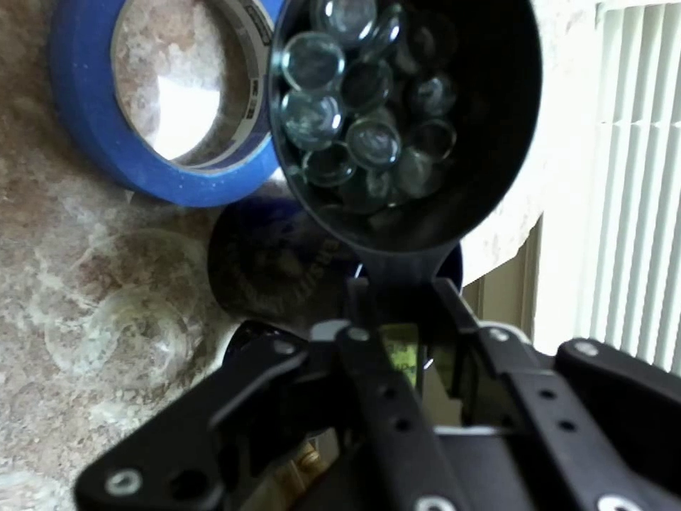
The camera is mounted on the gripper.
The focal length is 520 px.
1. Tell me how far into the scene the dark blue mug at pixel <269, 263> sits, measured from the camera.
8.7 inches
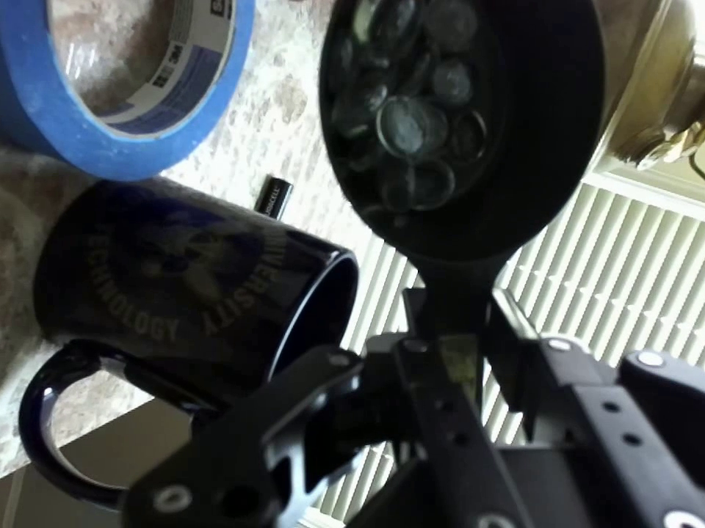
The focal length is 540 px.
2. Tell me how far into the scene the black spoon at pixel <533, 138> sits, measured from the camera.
5.5 inches
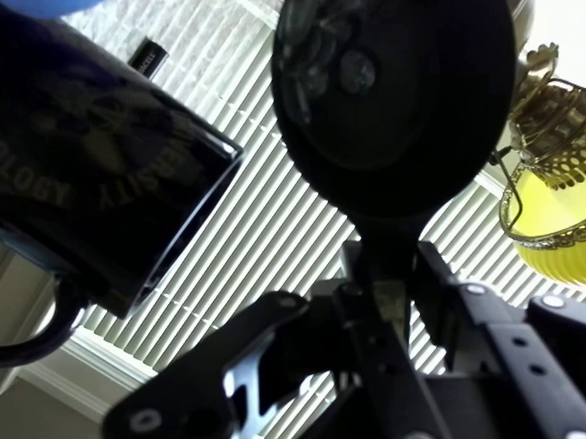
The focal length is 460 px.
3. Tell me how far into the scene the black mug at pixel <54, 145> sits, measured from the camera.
5.5 inches
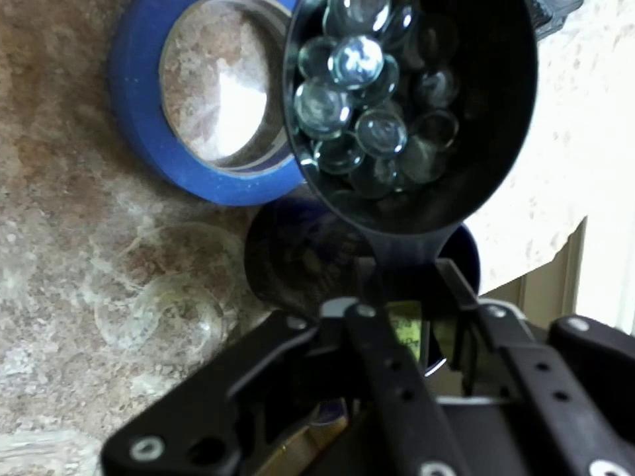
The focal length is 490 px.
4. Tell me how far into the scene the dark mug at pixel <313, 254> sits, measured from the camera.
8.6 inches
